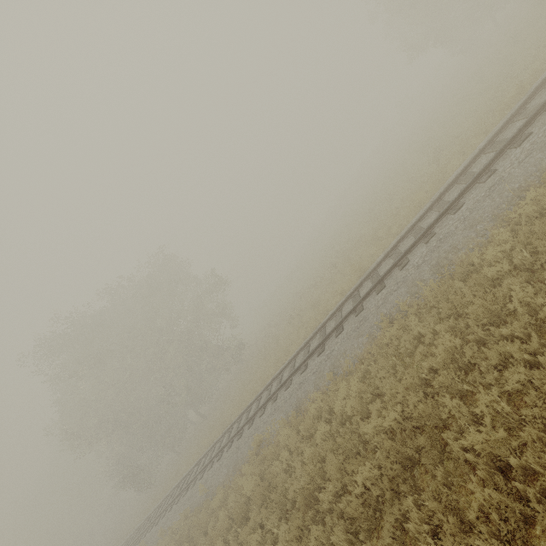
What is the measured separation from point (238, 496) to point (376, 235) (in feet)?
47.7

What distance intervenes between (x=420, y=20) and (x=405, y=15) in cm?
375

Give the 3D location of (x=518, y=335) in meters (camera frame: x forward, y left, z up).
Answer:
(5.06, -4.55, -1.16)

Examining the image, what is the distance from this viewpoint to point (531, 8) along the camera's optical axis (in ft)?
60.4

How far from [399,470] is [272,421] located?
25.7 ft

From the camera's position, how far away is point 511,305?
5133mm

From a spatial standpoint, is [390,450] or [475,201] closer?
[390,450]

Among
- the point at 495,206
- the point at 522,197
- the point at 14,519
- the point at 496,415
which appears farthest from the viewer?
the point at 14,519

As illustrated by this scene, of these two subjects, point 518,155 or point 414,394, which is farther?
point 518,155

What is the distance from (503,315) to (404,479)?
376cm

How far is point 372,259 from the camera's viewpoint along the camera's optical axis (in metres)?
14.7

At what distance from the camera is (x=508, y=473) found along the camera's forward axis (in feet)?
13.2

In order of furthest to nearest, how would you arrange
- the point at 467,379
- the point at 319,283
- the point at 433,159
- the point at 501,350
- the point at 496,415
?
the point at 319,283 → the point at 433,159 → the point at 467,379 → the point at 501,350 → the point at 496,415

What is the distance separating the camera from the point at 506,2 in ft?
80.7

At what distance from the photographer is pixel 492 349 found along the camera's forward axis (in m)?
5.03

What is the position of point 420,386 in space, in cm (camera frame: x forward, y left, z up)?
(629, -339, -260)

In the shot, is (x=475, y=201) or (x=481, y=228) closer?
(x=481, y=228)

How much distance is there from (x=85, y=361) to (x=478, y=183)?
29475 millimetres

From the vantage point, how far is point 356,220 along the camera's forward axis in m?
26.3

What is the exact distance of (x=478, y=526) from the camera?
353 cm

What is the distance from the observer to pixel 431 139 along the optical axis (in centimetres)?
2011
